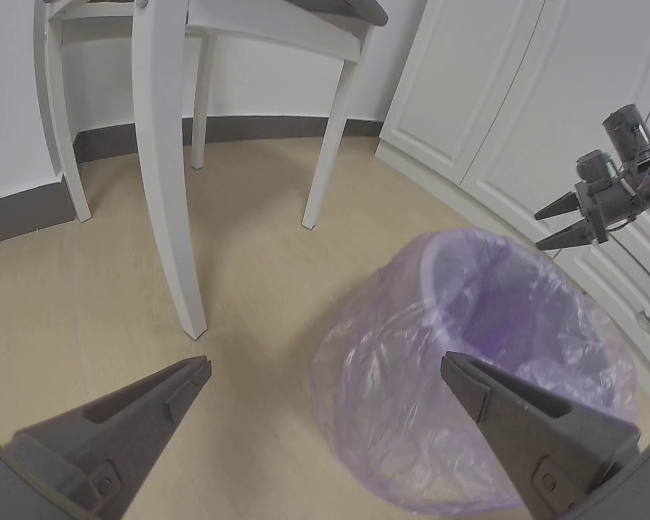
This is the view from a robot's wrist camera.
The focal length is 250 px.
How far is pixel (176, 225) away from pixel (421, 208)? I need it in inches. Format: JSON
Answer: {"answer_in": 29.9}
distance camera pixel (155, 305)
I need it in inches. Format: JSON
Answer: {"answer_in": 13.4}
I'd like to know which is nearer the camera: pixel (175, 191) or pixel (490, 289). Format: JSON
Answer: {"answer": "pixel (175, 191)"}
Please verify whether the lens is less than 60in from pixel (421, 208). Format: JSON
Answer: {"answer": true}
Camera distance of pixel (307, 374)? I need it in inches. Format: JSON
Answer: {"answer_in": 13.5}
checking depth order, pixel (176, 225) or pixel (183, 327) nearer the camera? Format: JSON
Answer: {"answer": "pixel (176, 225)"}
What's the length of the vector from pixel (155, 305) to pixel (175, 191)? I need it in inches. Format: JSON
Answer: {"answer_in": 9.8}
